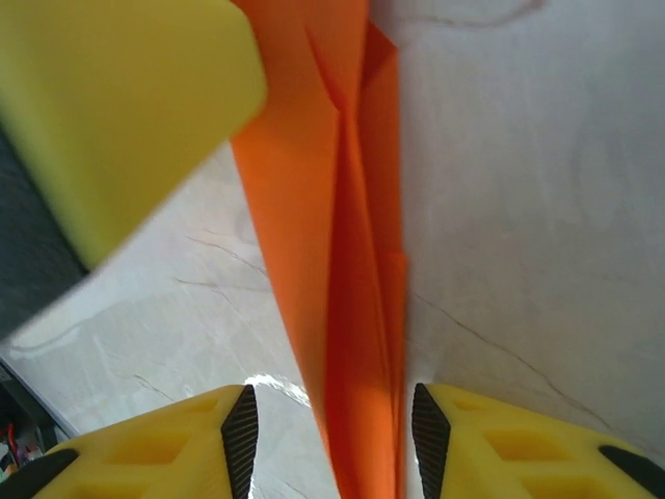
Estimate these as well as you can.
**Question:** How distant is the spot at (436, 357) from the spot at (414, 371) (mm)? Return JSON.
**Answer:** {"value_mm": 8}

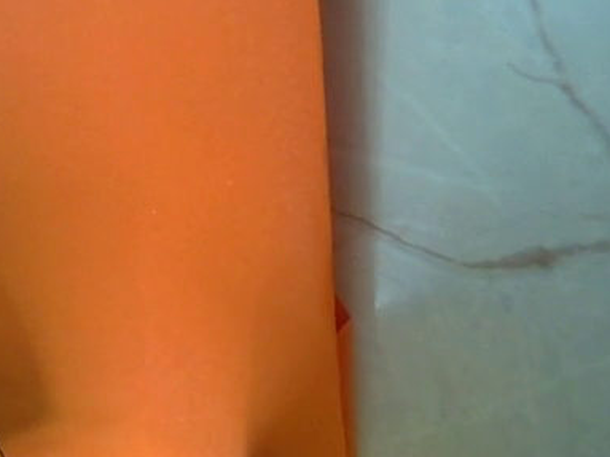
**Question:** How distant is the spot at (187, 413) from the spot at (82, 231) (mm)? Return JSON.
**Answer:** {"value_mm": 32}

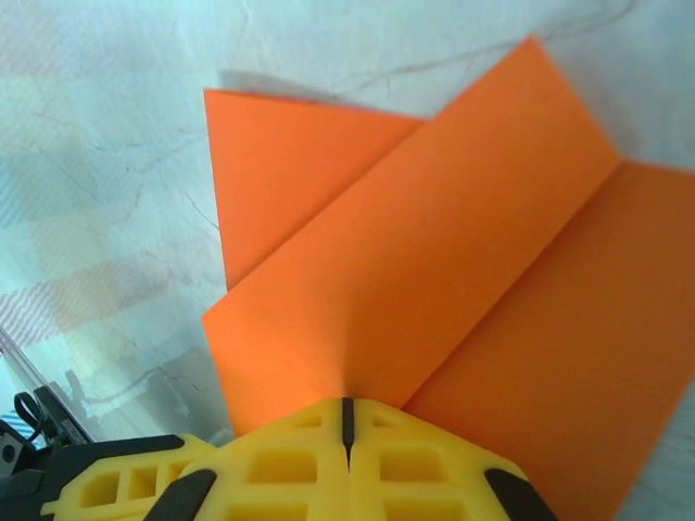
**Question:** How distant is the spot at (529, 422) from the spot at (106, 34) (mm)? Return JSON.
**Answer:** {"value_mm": 141}

